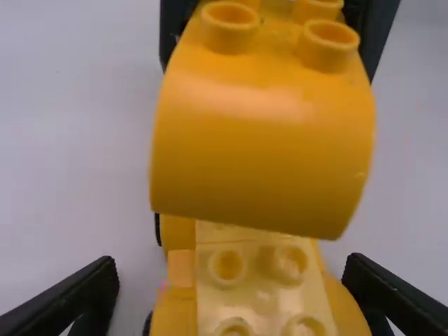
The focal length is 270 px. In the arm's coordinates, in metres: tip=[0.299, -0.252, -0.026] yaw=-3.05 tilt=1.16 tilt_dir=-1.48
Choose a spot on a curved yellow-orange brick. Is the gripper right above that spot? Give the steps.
Curved yellow-orange brick: pixel (259, 154)
Where the gripper would land: (231, 269)
Gap right in the picture ≈ 0.003 m
Gap up in the picture ≈ -0.008 m, ignoring height (the point only appears above the landing spot because of the viewpoint)
Picture right, in the arm's axes = (cos(yaw), sin(yaw)) = (cos(-3.05), sin(-3.05)) = (-0.996, -0.091)
Picture up, in the arm's axes = (-sin(yaw), cos(yaw)) = (0.091, -0.996)
Move = gap right × picture right + gap up × picture up = 0.003 × (-0.996, -0.091) + (-0.008) × (0.091, -0.996) = (-0.004, 0.008) m
Target = tip + move = (0.299, -0.252) + (-0.004, 0.008) = (0.295, -0.244) m
Distance to move = √((-0.004)² + 0.008²) = 0.009 m
Lined up (within 0.02 m)? 0.009 < 0.02, so yes
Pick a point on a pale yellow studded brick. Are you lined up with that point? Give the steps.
Pale yellow studded brick: pixel (262, 301)
Where the gripper would land: (231, 269)
Gap right in the picture ≈ 0.006 m
Gap up in the picture ≈ -0.018 m
Picture right, in the arm's axes = (cos(yaw), sin(yaw)) = (cos(-3.05), sin(-3.05)) = (-0.996, -0.091)
Picture up, in the arm's axes = (-sin(yaw), cos(yaw)) = (0.091, -0.996)
Move = gap right × picture right + gap up × picture up = 0.006 × (-0.996, -0.091) + (-0.018) × (0.091, -0.996) = (-0.008, 0.017) m
Target = tip + move = (0.299, -0.252) + (-0.008, 0.017) = (0.291, -0.235) m
Distance to move = √((-0.008)² + 0.017²) = 0.019 m
Lined up (within 0.02 m)? 0.019 < 0.02, so yes
